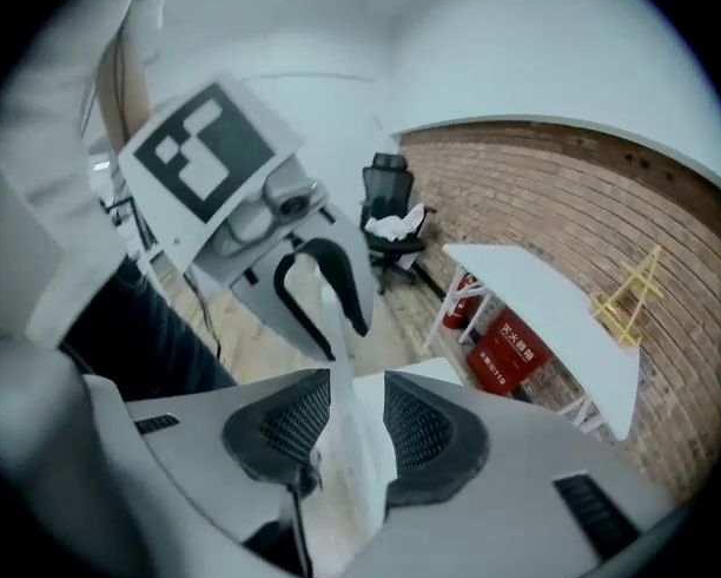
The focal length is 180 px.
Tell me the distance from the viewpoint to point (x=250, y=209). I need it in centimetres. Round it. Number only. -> 10
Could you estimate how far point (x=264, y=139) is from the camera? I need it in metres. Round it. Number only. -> 0.07
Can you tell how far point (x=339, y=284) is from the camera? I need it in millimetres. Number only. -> 165
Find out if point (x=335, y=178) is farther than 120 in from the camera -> No
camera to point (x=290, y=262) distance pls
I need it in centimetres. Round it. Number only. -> 13
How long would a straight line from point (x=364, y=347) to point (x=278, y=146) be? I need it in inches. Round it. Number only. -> 45
